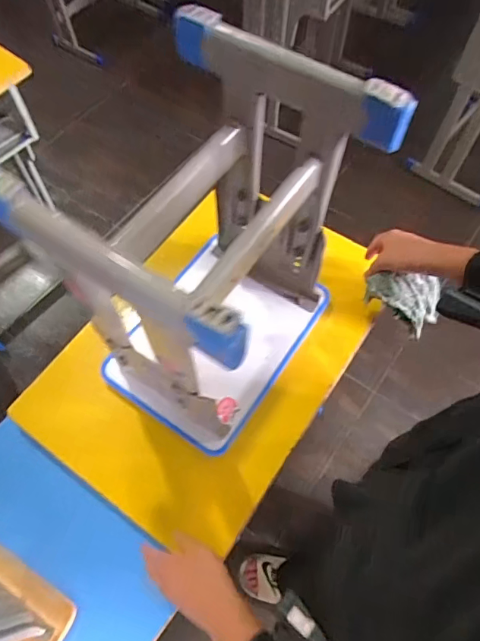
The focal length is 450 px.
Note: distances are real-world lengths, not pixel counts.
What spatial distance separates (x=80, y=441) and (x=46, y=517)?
0.120m

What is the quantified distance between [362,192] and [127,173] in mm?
920

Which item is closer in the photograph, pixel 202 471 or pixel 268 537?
pixel 202 471

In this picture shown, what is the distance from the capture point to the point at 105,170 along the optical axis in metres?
1.772

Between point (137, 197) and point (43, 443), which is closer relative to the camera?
point (43, 443)

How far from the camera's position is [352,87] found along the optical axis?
15.72 inches

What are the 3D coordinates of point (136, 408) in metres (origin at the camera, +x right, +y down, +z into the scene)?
(-0.154, 0.131, 0.656)

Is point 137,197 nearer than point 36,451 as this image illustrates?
No

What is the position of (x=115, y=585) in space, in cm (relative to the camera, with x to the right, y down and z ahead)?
(-17.2, 36.6, 60.3)

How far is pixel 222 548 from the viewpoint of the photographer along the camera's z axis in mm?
594

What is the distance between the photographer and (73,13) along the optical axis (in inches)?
67.86

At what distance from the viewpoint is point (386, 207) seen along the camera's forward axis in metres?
1.746

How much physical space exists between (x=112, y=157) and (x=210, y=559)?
1604 mm

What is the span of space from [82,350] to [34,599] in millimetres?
346

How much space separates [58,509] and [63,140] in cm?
146.0

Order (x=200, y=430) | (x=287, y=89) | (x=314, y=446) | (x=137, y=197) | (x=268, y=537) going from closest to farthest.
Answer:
(x=287, y=89) → (x=200, y=430) → (x=268, y=537) → (x=314, y=446) → (x=137, y=197)

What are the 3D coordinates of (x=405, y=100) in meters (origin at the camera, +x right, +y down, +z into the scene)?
(0.140, -0.186, 0.387)

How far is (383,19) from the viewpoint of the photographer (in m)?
1.882

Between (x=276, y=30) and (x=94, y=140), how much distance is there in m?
0.752

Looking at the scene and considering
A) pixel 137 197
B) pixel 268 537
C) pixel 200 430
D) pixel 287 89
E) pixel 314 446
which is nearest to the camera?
pixel 287 89

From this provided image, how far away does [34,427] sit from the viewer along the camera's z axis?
26.04 inches

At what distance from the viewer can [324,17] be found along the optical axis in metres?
1.435

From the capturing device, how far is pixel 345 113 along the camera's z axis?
415 millimetres
